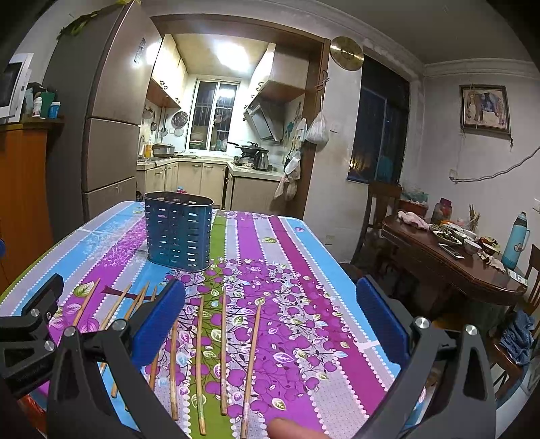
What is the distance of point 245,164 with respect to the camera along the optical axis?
7.338ft

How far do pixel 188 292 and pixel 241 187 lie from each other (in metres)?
1.541

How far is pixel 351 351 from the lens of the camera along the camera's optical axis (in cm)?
25.8

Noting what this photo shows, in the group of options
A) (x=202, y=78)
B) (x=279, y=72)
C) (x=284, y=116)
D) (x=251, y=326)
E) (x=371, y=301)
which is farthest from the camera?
(x=202, y=78)

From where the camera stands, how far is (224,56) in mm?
2134

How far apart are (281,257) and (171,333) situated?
13.28 inches

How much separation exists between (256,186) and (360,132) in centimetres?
110.4

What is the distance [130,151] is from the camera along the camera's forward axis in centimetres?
104.0

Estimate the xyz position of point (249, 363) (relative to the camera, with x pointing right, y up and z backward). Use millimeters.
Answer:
(-29, -180, -222)

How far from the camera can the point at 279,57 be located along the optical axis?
145.2cm

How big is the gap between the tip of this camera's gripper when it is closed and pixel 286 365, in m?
0.185

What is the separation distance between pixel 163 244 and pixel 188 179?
9.650 feet

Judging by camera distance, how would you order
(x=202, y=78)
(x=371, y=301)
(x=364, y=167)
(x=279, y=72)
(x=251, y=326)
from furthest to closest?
(x=202, y=78), (x=364, y=167), (x=279, y=72), (x=251, y=326), (x=371, y=301)

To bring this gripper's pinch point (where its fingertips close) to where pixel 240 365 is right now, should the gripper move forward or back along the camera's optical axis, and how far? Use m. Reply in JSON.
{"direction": "forward", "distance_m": 0.091}

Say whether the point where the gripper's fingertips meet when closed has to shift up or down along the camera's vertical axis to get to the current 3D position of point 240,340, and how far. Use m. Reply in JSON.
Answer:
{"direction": "down", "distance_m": 0.131}

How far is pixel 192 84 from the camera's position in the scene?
2859mm

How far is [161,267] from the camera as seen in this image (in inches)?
15.05

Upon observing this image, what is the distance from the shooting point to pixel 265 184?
6.074ft

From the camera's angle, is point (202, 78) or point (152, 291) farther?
point (202, 78)

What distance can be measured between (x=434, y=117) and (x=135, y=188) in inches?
115.89

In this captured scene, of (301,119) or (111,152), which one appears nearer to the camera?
(111,152)

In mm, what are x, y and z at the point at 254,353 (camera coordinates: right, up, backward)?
(-23, -175, -241)

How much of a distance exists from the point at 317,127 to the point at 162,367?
5.360 ft

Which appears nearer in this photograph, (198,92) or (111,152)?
(111,152)

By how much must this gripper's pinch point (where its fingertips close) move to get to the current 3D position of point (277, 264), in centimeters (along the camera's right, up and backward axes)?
(1.3, -6.1, -35.7)

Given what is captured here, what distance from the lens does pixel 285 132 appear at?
2.246 m

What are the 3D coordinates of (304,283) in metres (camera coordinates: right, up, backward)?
(0.072, -0.129, -0.426)
